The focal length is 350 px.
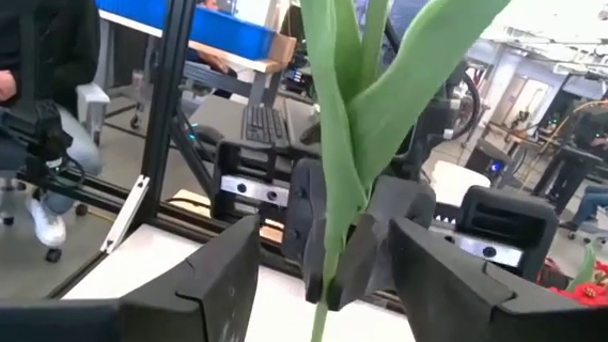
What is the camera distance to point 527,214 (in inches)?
6.92

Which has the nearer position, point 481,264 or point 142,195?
point 481,264

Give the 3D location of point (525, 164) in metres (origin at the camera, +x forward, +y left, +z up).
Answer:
(4.308, -2.731, 0.086)

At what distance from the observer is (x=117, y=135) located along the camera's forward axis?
2.827 m

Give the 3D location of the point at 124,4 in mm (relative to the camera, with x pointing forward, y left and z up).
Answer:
(2065, 1099, 1017)

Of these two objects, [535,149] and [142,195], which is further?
[535,149]

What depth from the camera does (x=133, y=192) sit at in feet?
2.076

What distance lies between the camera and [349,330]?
0.611m

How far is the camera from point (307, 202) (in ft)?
0.627

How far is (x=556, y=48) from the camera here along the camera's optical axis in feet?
13.855

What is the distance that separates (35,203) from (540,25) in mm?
5244

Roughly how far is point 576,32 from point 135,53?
15.863 feet

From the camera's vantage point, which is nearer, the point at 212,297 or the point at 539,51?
the point at 212,297

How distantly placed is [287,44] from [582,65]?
3795mm

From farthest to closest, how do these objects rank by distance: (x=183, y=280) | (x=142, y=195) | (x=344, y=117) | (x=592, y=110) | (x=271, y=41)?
(x=592, y=110), (x=271, y=41), (x=142, y=195), (x=344, y=117), (x=183, y=280)

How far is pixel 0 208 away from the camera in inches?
60.39

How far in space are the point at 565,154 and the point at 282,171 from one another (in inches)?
191.48

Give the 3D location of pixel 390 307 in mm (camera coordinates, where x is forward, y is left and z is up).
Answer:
(700, -175, -276)

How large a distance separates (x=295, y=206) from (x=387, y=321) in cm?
56.6

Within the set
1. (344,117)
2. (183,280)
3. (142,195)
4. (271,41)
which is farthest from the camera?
(271,41)

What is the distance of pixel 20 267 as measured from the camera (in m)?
1.448

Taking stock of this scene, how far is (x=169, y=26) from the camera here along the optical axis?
1.792 ft

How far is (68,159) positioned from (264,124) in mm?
656
